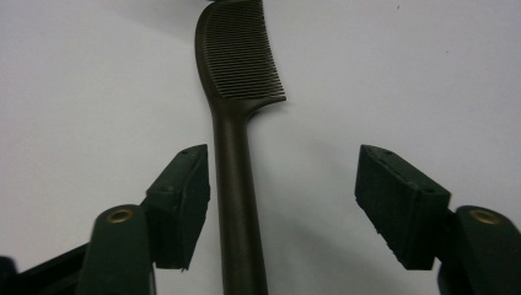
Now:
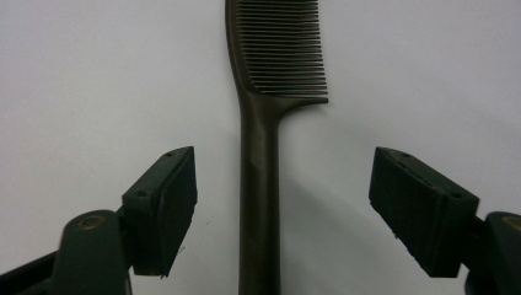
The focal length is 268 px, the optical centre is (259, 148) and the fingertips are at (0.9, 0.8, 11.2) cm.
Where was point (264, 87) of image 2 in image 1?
[230, 94]
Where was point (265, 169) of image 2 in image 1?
[238, 170]
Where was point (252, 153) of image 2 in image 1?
[225, 154]
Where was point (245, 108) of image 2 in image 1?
[215, 112]
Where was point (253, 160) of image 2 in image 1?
[227, 161]
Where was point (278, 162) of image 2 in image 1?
[250, 162]
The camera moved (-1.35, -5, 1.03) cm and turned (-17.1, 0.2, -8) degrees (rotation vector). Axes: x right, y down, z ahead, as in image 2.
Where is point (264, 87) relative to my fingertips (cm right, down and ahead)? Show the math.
In image 1: (230, 94)
Lens distortion: small
Corrected for the turn = (230, 94) rotated by (17.1, -0.2, 8) degrees = (240, -1)
Parallax in y = -1 − 87 = -88 px
Pixels from centre = -1 − 148 = -149 px
Depth = (focal length × move down − pixels from centre × move ahead) / parallax = (268 × (-5) − (-149) × 1.03) / (-88) = (-1340 − (-153.47)) / (-88) = -1186.53 / (-88) = 13.5 cm
Right of the camera = (x − centre x) × depth / focal length = (264 − 259) × 13.5 / 268 = 0.3 cm
Down from the camera = (y − centre y) × depth / focal length = (87 − 148) × 13.5 / 268 = -3.1 cm
Offset = (right, down, depth) − fingertips = (0.3, -3.1, 13.5) − (0.9, 0.8, 11.2) = (-0.6, -3.9, 2.3) cm
Between the fingers? no
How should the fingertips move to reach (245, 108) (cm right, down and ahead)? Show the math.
In image 1: (215, 112)
Lens distortion: small
Corrected for the turn = (215, 112) rotated by (17.1, -0.2, 8) degrees = (222, 18)
Parallax in y = 18 − 108 = -90 px
Pixels from centre = 18 − 148 = -130 px
Depth = (focal length × move down − pixels from centre × move ahead) / parallax = (268 × (-5) − (-130) × 1.03) / (-90) = (-1340 − (-133.9)) / (-90) = -1206.1 / (-90) = 13.4 cm
Right of the camera = (x − centre x) × depth / focal length = (245 − 259) × 13.4 / 268 = -0.7 cm
Down from the camera = (y − centre y) × depth / focal length = (108 − 148) × 13.4 / 268 = -2.0 cm
Offset = (right, down, depth) − fingertips = (-0.7, -2.0, 13.4) − (0.9, 0.8, 11.2) = (-1.6, -2.8, 2.2) cm
Between the fingers? no
